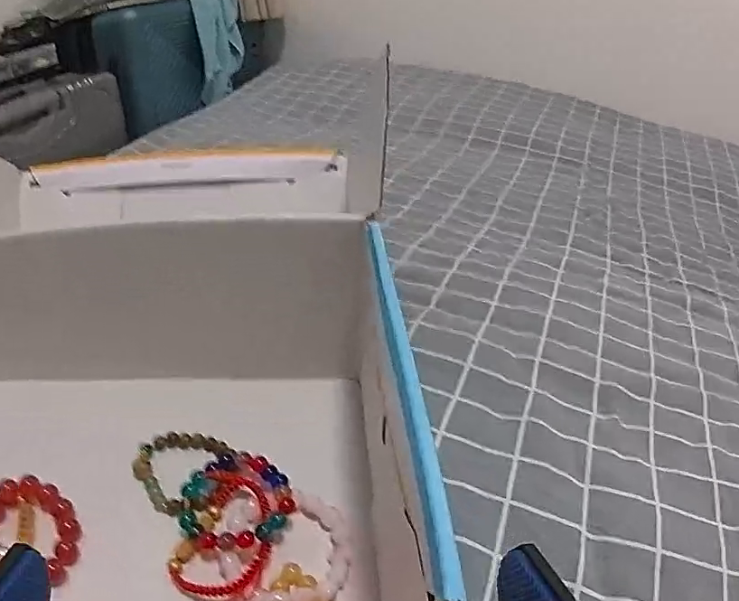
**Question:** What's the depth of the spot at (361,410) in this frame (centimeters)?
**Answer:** 35.0cm

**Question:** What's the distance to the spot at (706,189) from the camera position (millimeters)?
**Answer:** 835mm

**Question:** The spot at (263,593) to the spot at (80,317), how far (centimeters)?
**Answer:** 21.2cm

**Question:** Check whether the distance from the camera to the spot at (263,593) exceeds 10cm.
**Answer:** yes

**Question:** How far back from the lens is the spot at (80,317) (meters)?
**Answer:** 0.326m

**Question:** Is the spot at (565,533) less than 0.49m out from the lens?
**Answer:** yes

